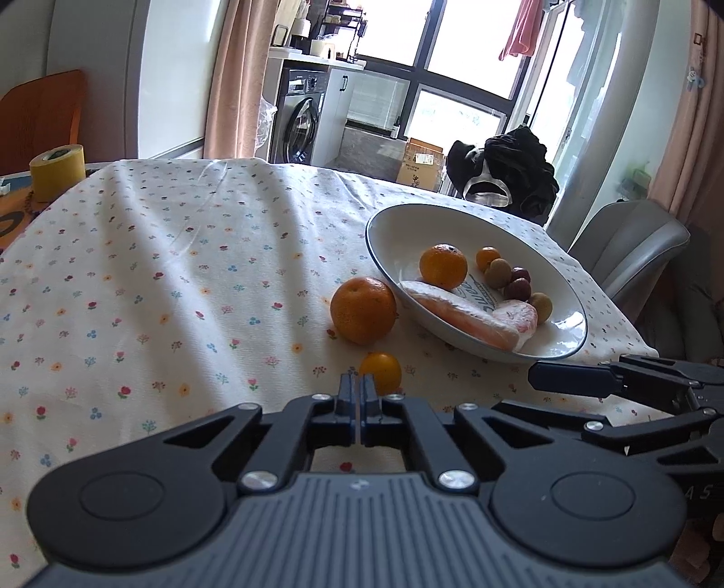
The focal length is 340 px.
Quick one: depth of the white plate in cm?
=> ~29.7 cm
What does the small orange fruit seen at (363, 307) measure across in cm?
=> ~4.0 cm
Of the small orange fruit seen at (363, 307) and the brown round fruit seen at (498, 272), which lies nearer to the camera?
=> The small orange fruit
